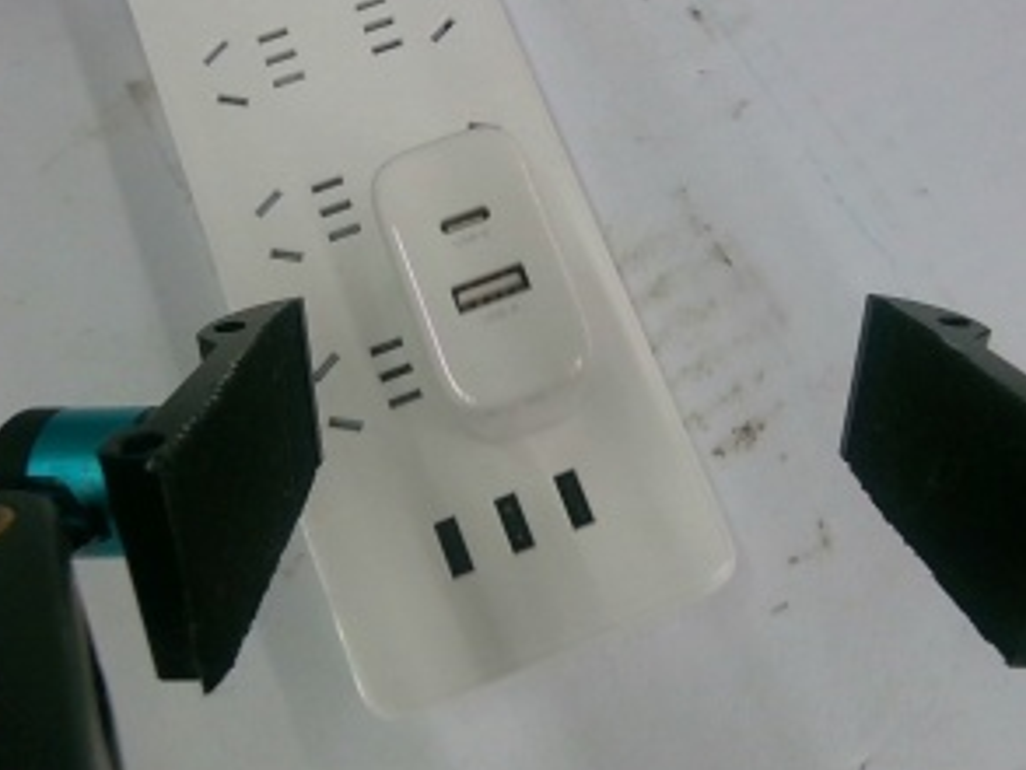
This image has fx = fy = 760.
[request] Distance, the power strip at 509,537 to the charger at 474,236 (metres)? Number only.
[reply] 0.067
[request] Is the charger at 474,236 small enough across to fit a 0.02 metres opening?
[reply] No.
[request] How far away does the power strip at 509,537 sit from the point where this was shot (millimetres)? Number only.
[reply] 162
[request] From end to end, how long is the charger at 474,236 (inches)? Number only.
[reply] 2.7
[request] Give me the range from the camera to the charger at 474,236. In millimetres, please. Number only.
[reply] 170
